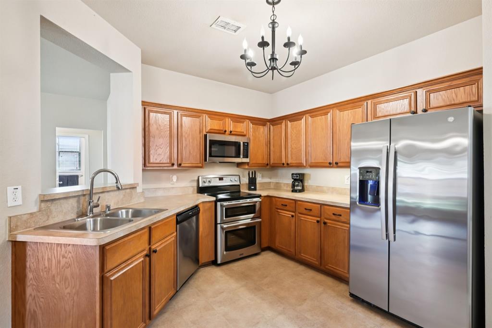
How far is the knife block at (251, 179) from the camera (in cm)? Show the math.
Endpoints: (252, 170), (252, 190)
Physical size ≈ 35.3 cm
Size in the image = 190 - 170 = 20 px
Focal length ≈ 230 px
Depth = focal length × physical size / size in the image = 230 × 35.3 / 20 = 405.9 cm
